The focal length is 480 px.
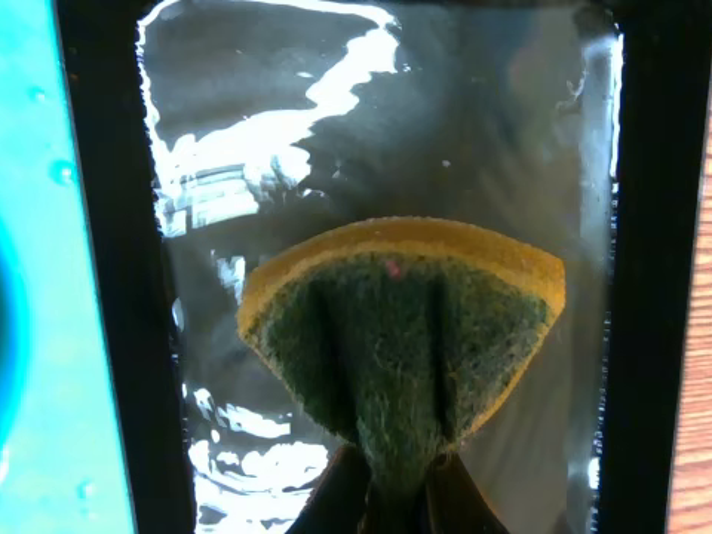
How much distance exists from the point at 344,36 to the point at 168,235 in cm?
9.2

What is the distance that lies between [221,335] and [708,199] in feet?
0.681

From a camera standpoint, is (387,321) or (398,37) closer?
(387,321)

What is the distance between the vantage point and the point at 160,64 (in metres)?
0.163

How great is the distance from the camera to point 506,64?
171 millimetres

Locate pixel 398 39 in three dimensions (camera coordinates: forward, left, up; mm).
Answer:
(168, -15, 80)

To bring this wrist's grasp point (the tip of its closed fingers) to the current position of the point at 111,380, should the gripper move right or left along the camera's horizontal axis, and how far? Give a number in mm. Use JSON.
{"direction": "left", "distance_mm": 80}

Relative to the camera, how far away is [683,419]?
21.3cm

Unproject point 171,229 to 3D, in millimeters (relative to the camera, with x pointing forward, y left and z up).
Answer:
(173, 64, 13)

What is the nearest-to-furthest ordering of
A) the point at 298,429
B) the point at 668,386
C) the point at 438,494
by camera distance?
the point at 438,494, the point at 668,386, the point at 298,429

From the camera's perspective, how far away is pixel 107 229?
146mm

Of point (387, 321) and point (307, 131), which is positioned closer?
point (387, 321)

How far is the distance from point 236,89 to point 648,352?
0.580 feet

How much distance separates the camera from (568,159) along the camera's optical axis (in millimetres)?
179

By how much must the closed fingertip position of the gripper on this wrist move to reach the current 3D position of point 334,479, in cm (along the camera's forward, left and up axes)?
(-2.7, 1.1, 0.5)

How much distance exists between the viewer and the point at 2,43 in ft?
0.531

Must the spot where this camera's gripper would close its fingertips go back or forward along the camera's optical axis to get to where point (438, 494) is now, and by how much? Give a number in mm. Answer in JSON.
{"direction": "back", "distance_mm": 31}

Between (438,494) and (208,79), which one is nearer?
(438,494)

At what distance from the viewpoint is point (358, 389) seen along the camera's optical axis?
7.7 centimetres

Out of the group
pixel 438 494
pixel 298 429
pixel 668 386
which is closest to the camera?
pixel 438 494

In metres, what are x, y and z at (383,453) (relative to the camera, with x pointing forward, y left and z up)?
(0.074, -0.004, -0.029)

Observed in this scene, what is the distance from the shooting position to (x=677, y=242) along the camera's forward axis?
0.155 metres

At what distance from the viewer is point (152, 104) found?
0.541 feet

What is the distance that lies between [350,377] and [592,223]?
0.147 meters

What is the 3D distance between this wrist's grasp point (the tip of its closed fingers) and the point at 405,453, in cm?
2.2

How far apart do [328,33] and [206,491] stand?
179 mm

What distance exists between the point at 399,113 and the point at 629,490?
0.176 metres
